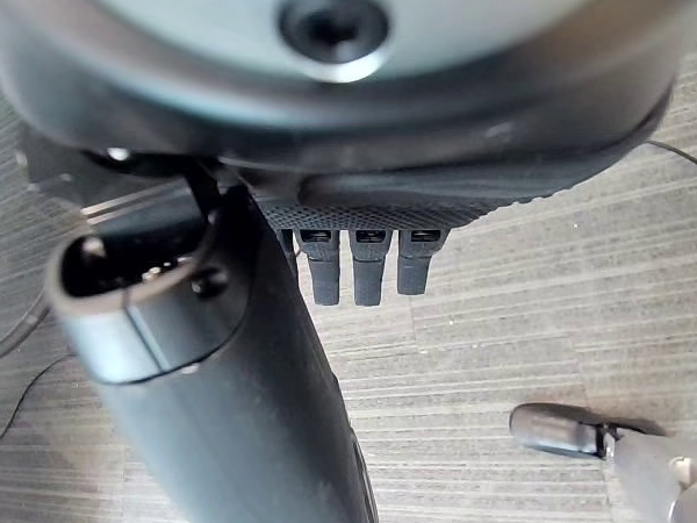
the point at (623, 385) depth value	54 cm.
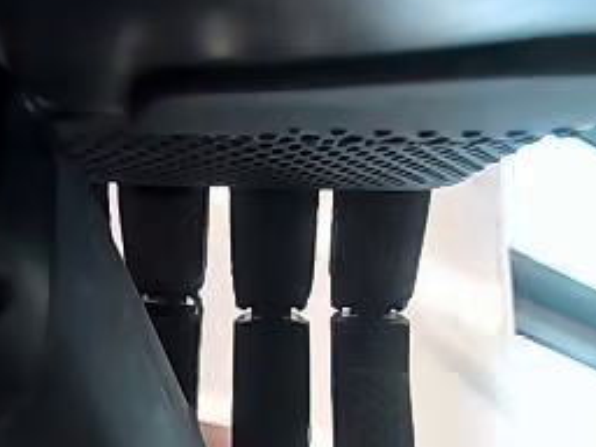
the point at (261, 131) depth value	7 cm.
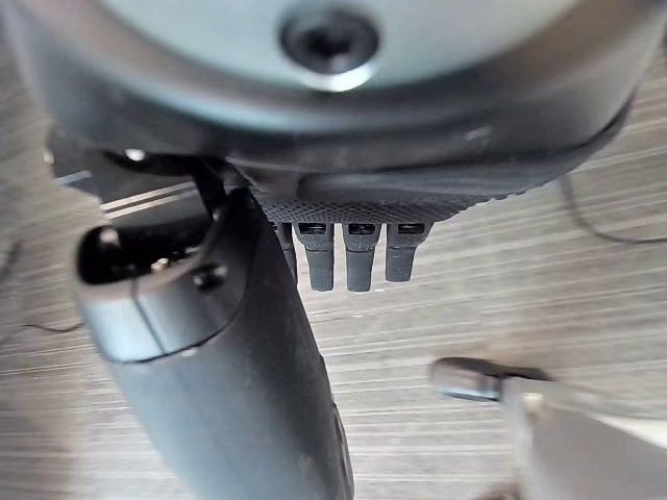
the point at (494, 375) depth value	58 cm.
